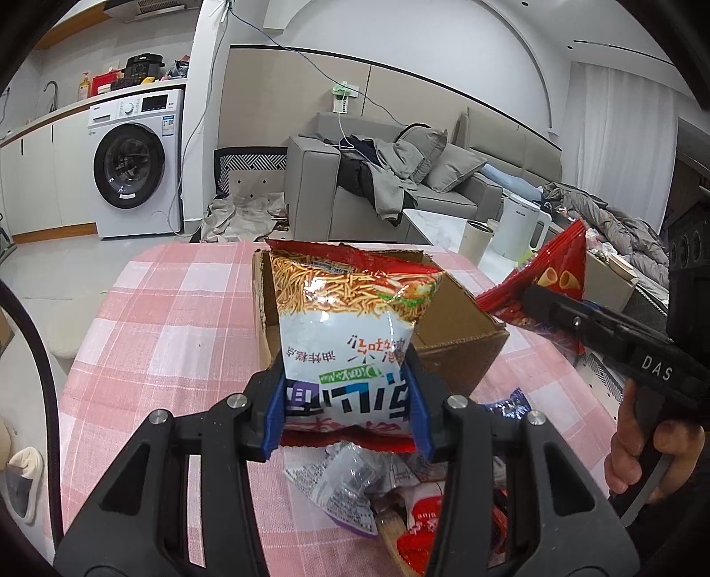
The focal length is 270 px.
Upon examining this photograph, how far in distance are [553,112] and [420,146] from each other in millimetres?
2682

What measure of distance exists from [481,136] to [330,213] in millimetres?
1923

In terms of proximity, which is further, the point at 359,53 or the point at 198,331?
the point at 359,53

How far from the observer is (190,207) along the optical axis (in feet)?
5.566

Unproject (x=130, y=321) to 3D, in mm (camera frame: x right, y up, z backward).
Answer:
(-367, -69, -349)

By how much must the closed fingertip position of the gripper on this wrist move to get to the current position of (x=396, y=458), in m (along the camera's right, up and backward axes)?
(0.047, -0.134, -0.086)

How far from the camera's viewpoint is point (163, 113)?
4.027 ft

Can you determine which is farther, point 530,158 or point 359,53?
point 530,158

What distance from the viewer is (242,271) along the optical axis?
531mm

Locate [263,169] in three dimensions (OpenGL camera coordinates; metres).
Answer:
(-0.724, 0.949, -2.126)

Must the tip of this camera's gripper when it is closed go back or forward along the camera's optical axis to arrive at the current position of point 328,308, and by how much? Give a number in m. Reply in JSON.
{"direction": "back", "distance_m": 0.033}

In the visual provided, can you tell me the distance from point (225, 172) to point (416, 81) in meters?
1.913

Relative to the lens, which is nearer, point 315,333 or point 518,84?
point 315,333

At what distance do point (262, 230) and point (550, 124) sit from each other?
394.8cm

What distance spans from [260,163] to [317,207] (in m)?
0.841

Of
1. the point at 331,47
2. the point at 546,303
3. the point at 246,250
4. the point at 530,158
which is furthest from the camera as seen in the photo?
the point at 530,158

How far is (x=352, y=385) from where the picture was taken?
9.1 centimetres

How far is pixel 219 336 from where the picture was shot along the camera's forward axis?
377mm

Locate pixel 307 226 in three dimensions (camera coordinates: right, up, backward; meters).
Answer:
(-0.270, 0.360, -1.783)

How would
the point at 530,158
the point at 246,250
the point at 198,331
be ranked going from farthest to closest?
the point at 530,158, the point at 246,250, the point at 198,331

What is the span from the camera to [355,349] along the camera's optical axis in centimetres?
9.2

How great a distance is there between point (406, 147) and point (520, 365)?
198.2cm

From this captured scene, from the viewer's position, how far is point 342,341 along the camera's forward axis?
93mm

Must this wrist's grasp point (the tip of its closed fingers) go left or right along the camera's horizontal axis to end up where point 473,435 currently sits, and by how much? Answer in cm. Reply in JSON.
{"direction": "right", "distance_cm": 3.4}

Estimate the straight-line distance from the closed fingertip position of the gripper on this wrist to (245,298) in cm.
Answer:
37.9

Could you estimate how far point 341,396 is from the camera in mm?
91

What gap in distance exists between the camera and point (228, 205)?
2.052 m
